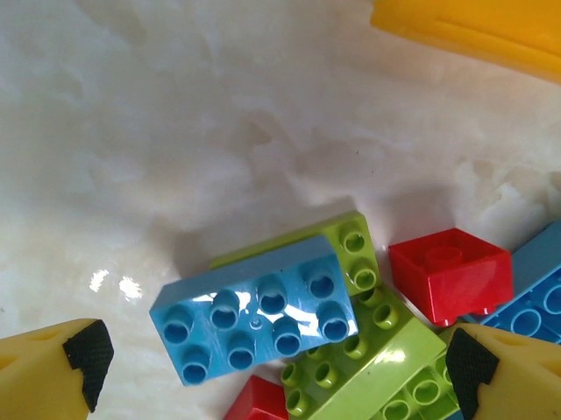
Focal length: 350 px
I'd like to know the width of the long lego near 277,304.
0.035 m, roughly.
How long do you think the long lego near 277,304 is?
Around 0.060 m long.
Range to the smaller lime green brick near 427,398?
Around 0.154 m.
